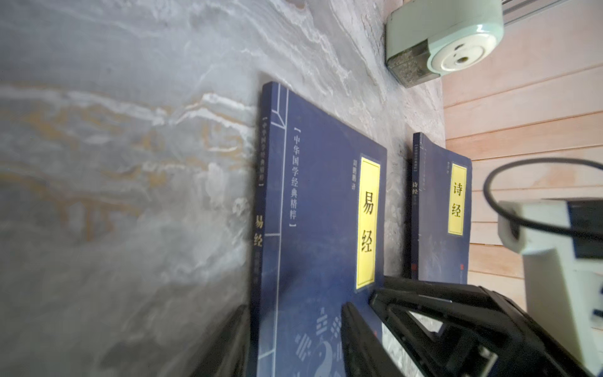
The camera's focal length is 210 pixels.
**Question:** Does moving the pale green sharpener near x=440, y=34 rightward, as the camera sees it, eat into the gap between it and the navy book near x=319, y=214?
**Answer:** no

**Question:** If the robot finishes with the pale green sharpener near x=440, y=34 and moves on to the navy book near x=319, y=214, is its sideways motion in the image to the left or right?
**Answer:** left

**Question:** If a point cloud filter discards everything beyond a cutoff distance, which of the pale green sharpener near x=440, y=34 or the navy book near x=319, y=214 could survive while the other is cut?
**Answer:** the navy book

